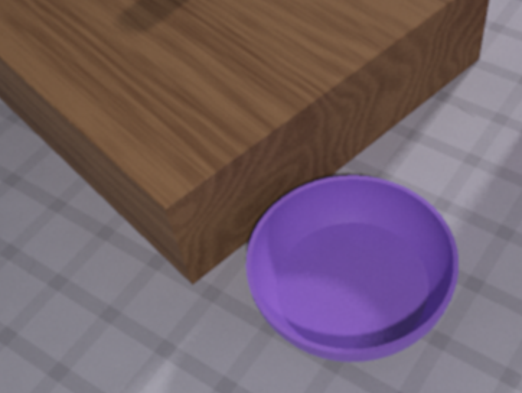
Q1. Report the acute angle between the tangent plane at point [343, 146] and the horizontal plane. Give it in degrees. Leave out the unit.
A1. 90

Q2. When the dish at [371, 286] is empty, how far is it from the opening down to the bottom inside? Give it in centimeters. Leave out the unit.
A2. 2

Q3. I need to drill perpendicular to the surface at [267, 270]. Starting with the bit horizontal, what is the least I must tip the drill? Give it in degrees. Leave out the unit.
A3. 32

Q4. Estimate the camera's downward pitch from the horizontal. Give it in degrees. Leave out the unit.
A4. 51

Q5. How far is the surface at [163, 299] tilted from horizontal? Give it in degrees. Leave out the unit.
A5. 0

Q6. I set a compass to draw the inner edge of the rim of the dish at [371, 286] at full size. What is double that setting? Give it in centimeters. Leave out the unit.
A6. 7

